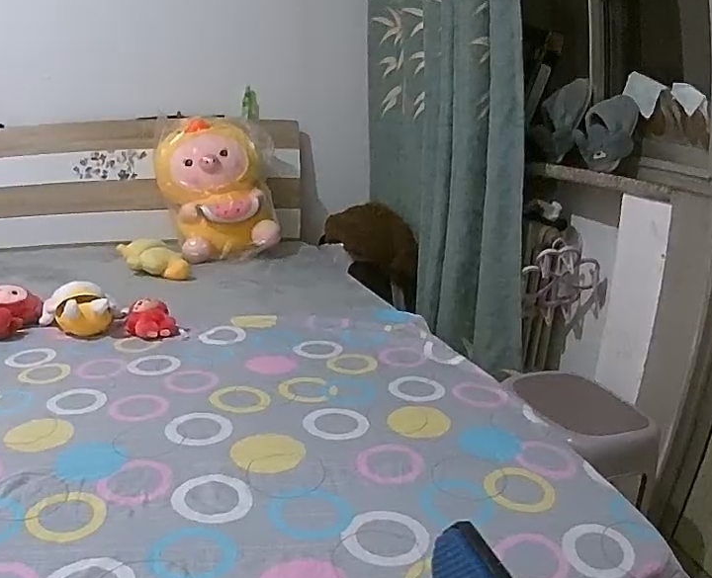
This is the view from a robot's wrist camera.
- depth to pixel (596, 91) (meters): 1.57
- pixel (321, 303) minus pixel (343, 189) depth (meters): -0.91
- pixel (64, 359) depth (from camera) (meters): 1.12
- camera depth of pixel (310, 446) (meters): 0.87
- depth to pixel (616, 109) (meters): 1.46
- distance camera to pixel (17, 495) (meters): 0.65
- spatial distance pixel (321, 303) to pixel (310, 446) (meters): 0.77
